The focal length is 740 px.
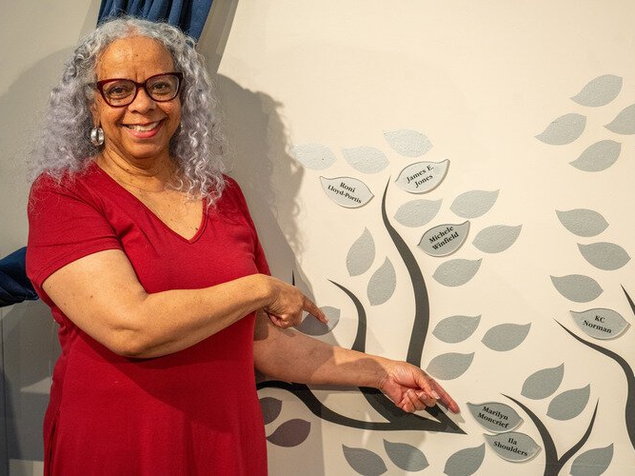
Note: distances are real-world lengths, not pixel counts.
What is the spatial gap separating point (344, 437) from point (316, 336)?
35 centimetres

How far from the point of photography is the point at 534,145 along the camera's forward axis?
7.56 ft

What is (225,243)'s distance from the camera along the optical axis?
202 centimetres

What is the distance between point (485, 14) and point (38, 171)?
1409 millimetres

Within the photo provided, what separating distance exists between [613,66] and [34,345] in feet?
6.96

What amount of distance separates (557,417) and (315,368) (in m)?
0.78

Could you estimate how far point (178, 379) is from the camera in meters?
1.89

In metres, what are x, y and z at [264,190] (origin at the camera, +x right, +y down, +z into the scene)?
(-0.18, -0.16, 2.48)

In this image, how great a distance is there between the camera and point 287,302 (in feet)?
6.70

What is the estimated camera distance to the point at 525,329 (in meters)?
2.35

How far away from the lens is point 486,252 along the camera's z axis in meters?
2.36

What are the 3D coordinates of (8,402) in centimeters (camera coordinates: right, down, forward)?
(-110, 58, 261)

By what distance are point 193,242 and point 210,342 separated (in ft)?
0.88

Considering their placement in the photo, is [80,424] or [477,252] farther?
[477,252]

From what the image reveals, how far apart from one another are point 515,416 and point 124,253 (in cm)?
136

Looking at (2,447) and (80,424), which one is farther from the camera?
(2,447)

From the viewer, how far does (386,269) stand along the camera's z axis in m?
2.42

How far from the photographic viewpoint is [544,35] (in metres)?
2.28

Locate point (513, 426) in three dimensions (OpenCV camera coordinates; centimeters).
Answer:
(63, 60, 239)

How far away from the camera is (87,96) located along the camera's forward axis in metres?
2.00

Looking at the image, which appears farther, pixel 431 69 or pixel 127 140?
pixel 431 69
